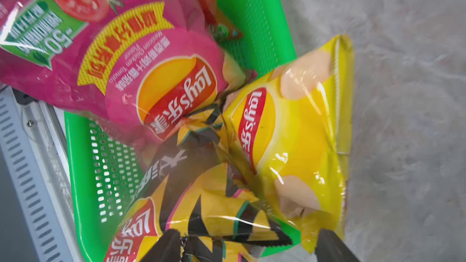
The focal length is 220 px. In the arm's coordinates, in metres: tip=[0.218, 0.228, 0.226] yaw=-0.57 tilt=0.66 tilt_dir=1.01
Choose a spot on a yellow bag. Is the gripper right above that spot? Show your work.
Yellow bag: at (288, 115)
Spot straight below the gripper: (249, 225)
Offset right in the picture ≈ 0.028 m
Offset up in the picture ≈ 0.063 m
Picture right, in the arm's axes = (cos(yaw), sin(yaw)) = (cos(-0.57), sin(-0.57)) = (0.842, -0.540)
Picture up, in the arm's axes = (-sin(yaw), cos(yaw)) = (0.540, 0.842)
Move = offset right × picture right + offset up × picture up = 0.028 × (0.842, -0.540) + 0.063 × (0.540, 0.842) = (0.058, 0.038) m
Target = tip + move = (0.218, 0.228) + (0.058, 0.038) = (0.276, 0.266) m
Distance to move = √(0.058² + 0.038²) = 0.069 m
Lined up (within 0.02 m)? 0.069 ≥ 0.02, so no
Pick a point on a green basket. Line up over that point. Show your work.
Green basket: at (105, 171)
Spot straight below the gripper: (249, 225)
Offset right in the picture ≈ -0.172 m
Offset up in the picture ≈ 0.018 m
Picture right, in the arm's axes = (cos(yaw), sin(yaw)) = (cos(-0.57), sin(-0.57)) = (0.842, -0.540)
Picture up, in the arm's axes = (-sin(yaw), cos(yaw)) = (0.540, 0.842)
Move = offset right × picture right + offset up × picture up = -0.172 × (0.842, -0.540) + 0.018 × (0.540, 0.842) = (-0.135, 0.108) m
Target = tip + move = (0.218, 0.228) + (-0.135, 0.108) = (0.083, 0.336) m
Distance to move = √((-0.135)² + 0.108²) = 0.173 m
Lined up before moving (within 0.02 m)? 0.173 ≥ 0.02, so no
